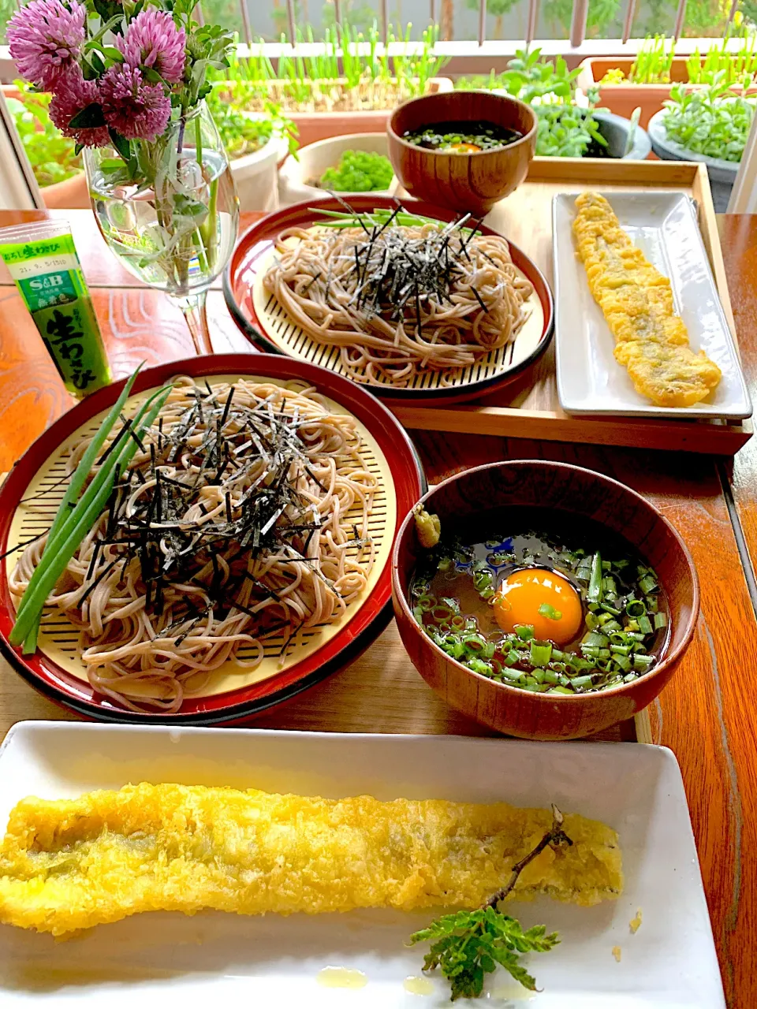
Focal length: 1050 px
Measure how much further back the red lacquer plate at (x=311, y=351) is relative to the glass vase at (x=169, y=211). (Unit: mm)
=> 101 mm.
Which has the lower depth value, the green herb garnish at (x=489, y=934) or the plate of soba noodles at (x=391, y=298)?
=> The green herb garnish.
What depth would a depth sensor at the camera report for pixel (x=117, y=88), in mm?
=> 520 mm.
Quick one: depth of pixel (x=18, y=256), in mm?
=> 629 mm.
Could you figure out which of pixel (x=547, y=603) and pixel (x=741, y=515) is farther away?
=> Pixel (x=741, y=515).
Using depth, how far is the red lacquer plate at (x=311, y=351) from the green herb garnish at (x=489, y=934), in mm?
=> 401 mm.
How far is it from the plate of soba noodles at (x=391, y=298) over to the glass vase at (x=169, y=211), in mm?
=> 172 mm.
